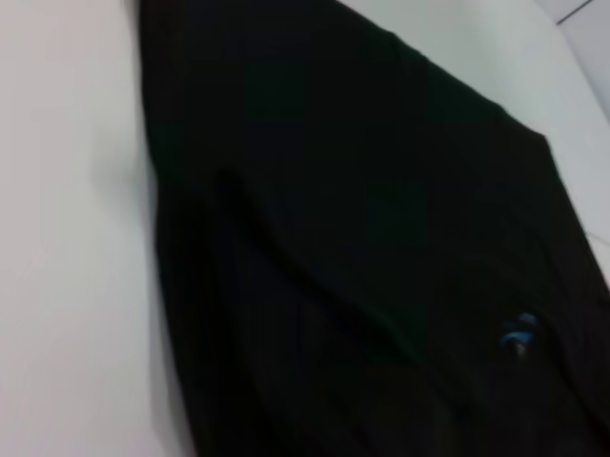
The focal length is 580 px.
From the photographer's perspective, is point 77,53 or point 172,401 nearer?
point 172,401

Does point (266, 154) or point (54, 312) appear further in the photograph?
point (266, 154)

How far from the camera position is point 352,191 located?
1.107 feet

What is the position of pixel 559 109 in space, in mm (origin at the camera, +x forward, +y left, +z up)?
(770, -343, 160)

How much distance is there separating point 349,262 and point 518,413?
144 millimetres

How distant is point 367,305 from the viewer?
28.9 cm

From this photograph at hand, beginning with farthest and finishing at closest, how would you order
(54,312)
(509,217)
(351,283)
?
(509,217) > (351,283) > (54,312)

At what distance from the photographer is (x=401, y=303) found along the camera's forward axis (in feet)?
1.03

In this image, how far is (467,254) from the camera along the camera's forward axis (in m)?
0.39

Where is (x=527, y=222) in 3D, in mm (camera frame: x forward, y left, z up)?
(499, -195, 8)

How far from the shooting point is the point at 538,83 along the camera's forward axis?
0.76 meters

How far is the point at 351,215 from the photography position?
1.064 feet

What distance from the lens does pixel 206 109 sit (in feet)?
0.93

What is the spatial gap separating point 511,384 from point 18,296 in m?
0.28

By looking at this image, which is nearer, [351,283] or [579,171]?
[351,283]

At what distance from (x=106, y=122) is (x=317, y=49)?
0.633 ft

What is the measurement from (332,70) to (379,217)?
116 millimetres

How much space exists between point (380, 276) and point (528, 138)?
37.5 cm

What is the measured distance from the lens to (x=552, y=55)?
2.931ft

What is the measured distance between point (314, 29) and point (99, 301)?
272mm

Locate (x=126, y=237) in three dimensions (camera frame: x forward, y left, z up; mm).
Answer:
(225, 66, -2)

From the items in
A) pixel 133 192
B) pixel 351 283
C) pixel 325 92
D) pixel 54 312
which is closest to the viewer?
pixel 54 312

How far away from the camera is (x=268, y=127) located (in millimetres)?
314
